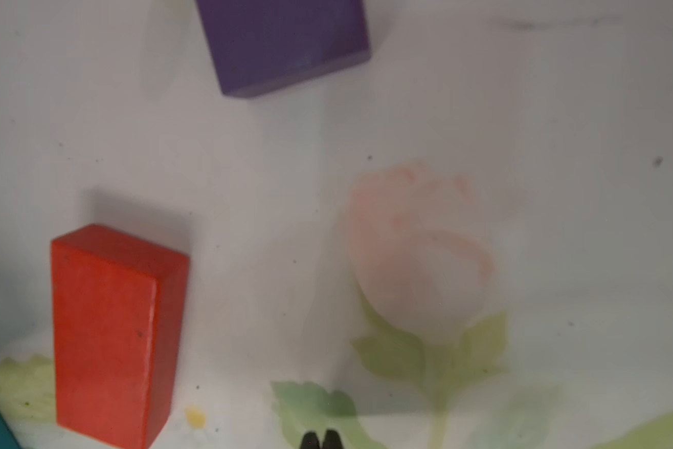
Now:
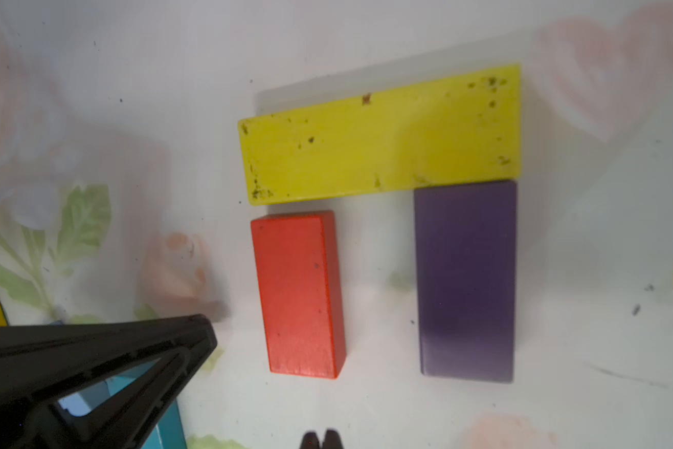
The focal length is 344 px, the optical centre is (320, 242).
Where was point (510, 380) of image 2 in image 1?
[363, 45]
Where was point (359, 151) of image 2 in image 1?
out of view
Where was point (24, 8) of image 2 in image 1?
out of view
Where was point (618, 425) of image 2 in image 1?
[554, 123]
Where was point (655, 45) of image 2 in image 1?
out of view
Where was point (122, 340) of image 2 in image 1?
moved
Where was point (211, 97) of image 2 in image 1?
out of view
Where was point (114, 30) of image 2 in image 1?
out of view
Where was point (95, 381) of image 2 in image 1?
moved
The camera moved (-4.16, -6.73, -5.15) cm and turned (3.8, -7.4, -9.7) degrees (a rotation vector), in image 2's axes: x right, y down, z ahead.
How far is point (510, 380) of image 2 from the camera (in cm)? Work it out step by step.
In image 1: (363, 45)
Lens distortion: small, but non-square pixels can throw off triangulation
Estimated depth ≈ 11.2 cm
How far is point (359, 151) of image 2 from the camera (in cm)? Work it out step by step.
In image 1: out of view, so can't triangulate
Estimated depth ≈ 11.2 cm
